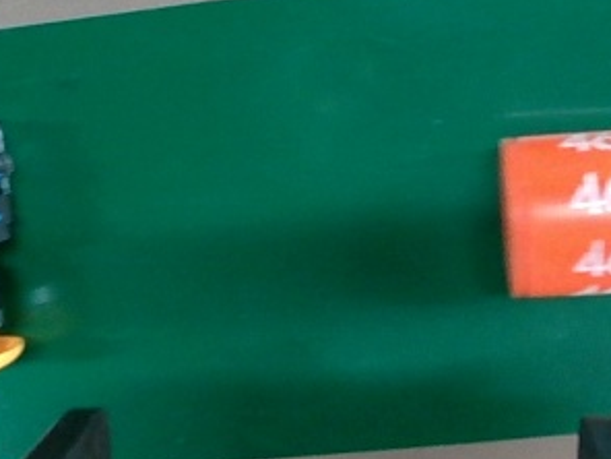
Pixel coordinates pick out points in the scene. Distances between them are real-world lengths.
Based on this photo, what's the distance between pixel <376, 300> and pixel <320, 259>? approximately 2.2 centimetres
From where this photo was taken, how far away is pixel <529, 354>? approximately 25.3 centimetres
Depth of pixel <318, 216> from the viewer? approximately 25.7 centimetres
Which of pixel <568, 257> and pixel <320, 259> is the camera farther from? pixel <320, 259>
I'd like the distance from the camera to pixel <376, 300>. approximately 25.8 centimetres
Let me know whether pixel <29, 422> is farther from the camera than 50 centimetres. no
